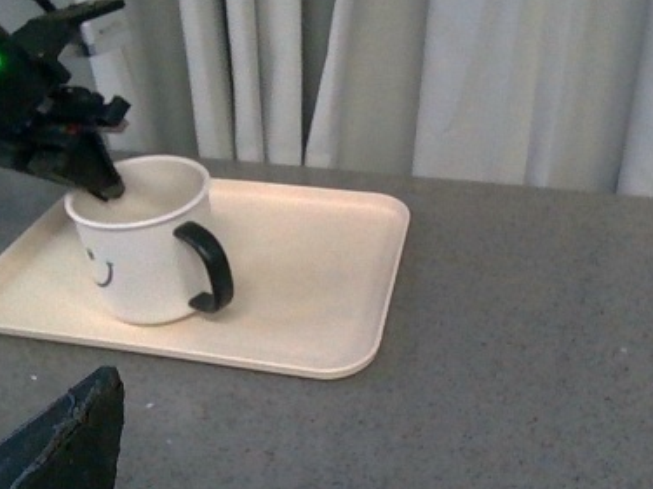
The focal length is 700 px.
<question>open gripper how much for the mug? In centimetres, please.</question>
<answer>8.2 cm</answer>
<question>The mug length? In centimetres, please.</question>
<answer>12.0 cm</answer>
